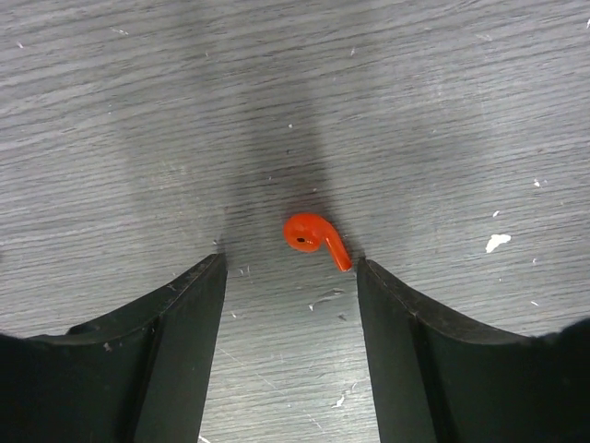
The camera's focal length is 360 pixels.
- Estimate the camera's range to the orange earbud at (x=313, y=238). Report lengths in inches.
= 5.6
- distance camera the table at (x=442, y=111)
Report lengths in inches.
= 5.1
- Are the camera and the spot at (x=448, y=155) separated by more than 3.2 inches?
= Yep.
